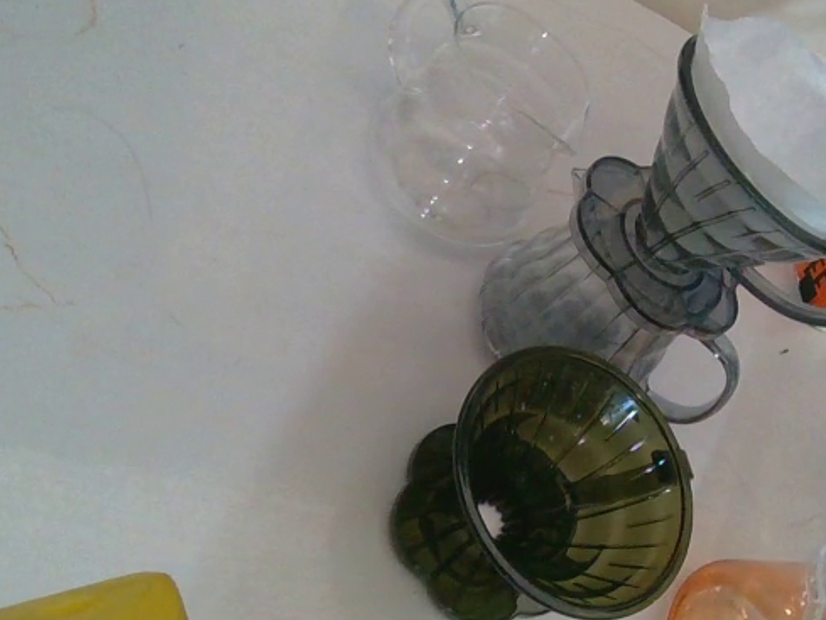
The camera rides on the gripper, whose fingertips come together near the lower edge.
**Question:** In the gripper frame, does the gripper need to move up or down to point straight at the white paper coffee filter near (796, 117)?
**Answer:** Up.

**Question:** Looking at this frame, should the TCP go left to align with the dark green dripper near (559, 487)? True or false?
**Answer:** False.

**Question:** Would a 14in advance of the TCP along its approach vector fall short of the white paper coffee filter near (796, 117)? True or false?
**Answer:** False.

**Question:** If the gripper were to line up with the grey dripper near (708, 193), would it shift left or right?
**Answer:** Right.

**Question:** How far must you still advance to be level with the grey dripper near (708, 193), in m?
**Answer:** 0.17m.

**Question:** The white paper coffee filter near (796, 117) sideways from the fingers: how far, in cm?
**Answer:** Right 10cm.

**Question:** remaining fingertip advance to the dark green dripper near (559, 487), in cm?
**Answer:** 18cm.

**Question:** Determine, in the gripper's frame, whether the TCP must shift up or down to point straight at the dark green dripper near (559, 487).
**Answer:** Down.

